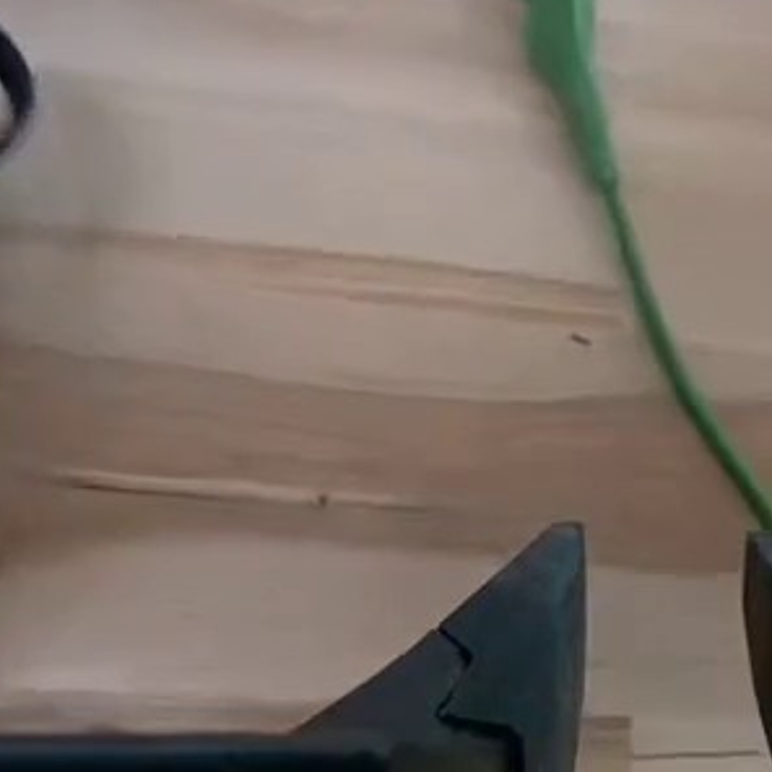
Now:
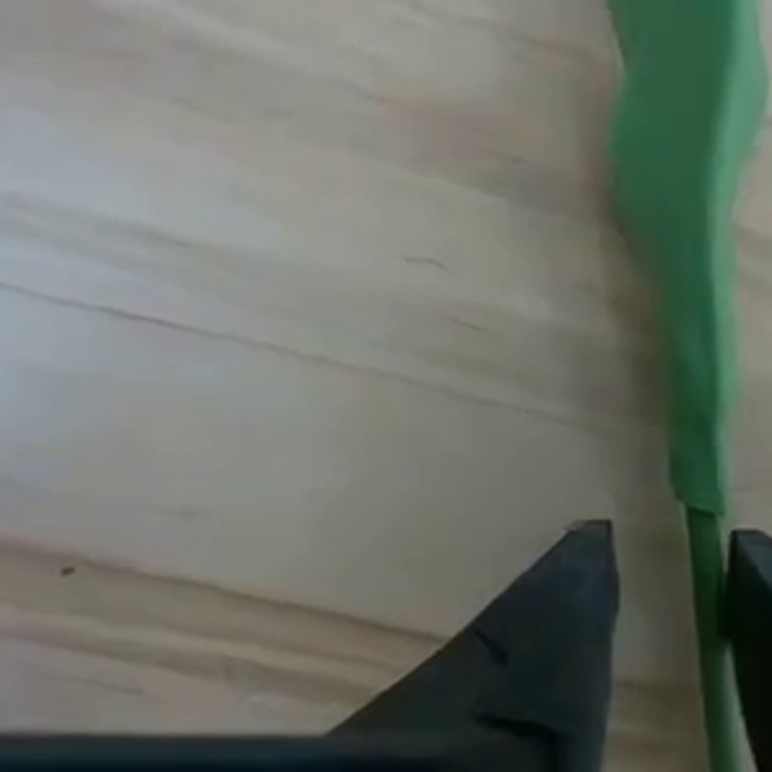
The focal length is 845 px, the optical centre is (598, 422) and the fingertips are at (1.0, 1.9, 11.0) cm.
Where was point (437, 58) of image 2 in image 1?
[427, 10]
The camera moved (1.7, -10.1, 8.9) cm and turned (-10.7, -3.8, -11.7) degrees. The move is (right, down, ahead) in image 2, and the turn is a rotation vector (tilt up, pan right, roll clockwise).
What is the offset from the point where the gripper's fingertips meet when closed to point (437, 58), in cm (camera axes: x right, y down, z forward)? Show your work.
Same point in image 1: (427, 10)
Lens distortion: small
With the camera's turn undone = (427, 10) rotated by (10.7, 3.8, 11.7) degrees = (581, -227)
Shift in y = -227 - 58 = -285 px
Pixels from centre = -227 - 422 = -649 px
Depth = (focal length · move down - pixels from centre · move ahead) / shift = (845 · (-10.1) - (-649) · 8.9) / (-285) = (-8534.5 - (-5776.1)) / (-285) = -2758.4 / (-285) = 9.7 cm
Right of the camera = (x - centre x) · depth / focal length = (437 - 598) · 9.7 / 845 = -1.8 cm
Down from the camera = (y - centre y) · depth / focal length = (58 - 422) · 9.7 / 845 = -4.2 cm
Offset = (right, down, depth) - fingertips = (-1.8, -4.2, 9.7) - (1.0, 1.9, 11.0) = (-2.8, -6.1, -1.3) cm
Between the fingers? no
